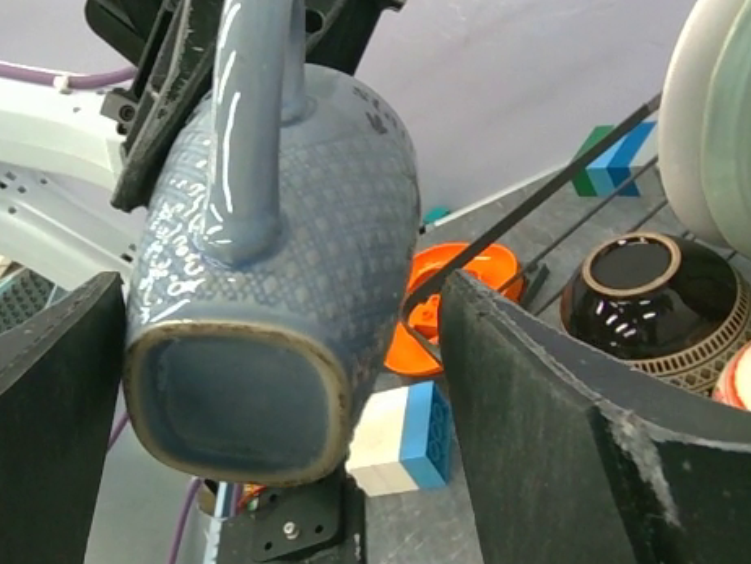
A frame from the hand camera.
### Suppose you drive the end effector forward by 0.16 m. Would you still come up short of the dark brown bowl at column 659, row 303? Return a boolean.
false

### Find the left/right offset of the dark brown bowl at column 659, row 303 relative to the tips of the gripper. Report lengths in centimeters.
right by 20.2

